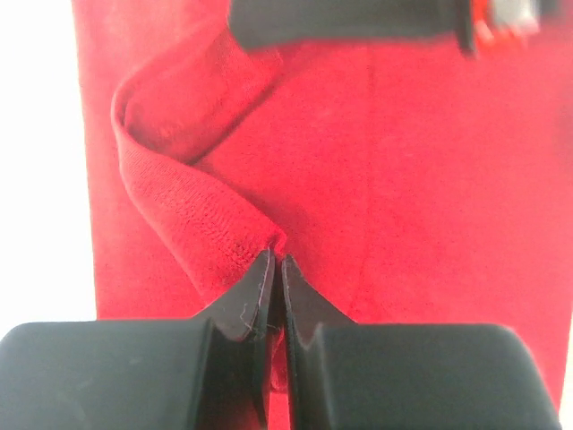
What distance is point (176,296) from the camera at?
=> I'd say 0.183 meters.
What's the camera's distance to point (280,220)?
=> The depth is 0.173 meters.
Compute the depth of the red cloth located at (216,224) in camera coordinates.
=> About 0.157 meters from the camera.
